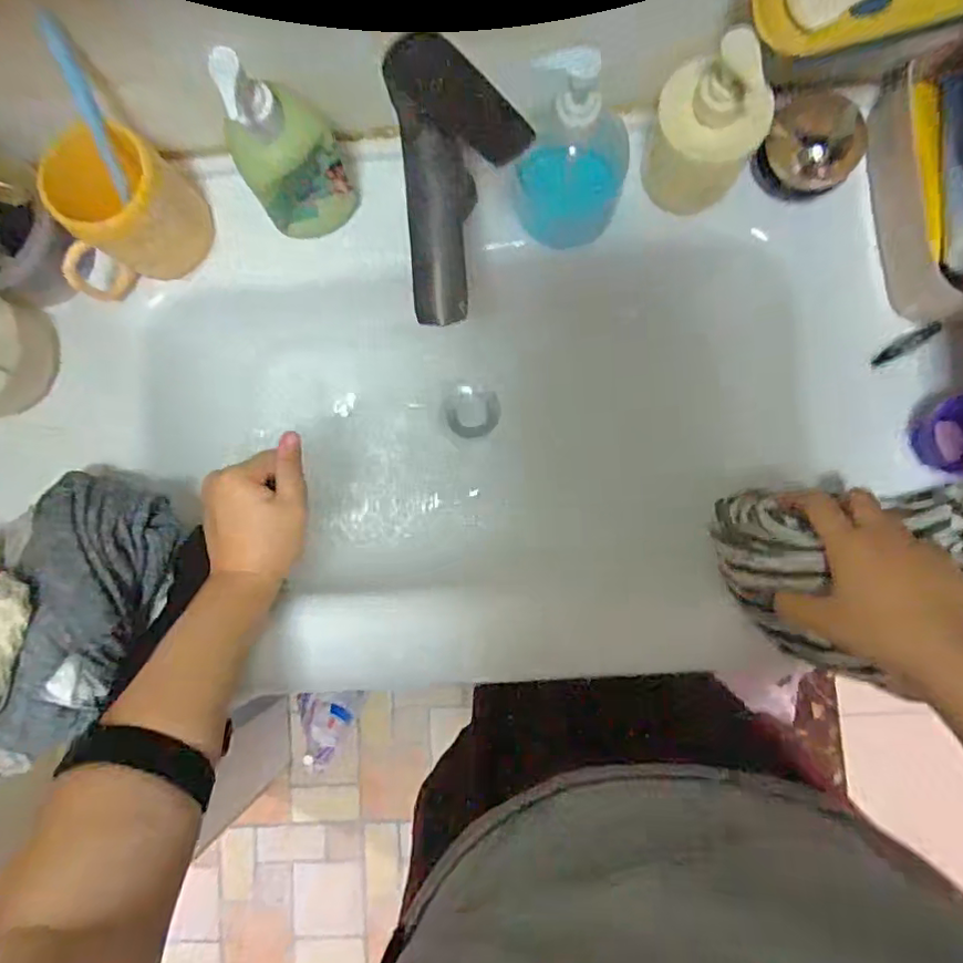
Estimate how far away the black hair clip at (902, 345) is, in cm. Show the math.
Endpoints: (870, 362), (943, 324)
True size ≈ 6.5 cm
Size in the image = √((943 − 870)² + (362 − 324)²) = 82 px
Focal length ≈ 620 px
Depth = focal length × true size ÷ size in the image = 620 × 6.5 ÷ 82 = 49.1 cm
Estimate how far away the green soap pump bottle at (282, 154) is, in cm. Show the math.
Endpoints: (215, 46), (337, 230)
True size ≈ 15.9 cm
Size in the image = √((337 − 215)² + (230 − 46)²) = 221 px
Depth = focal length × true size ÷ size in the image = 620 × 15.9 ÷ 221 = 44.6 cm
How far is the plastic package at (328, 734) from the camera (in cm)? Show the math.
Endpoints: (318, 693), (318, 769)
True size ≈ 14.8 cm
Size in the image = 769 − 693 = 76 px
Depth = focal length × true size ÷ size in the image = 620 × 14.8 ÷ 76 = 120.7 cm
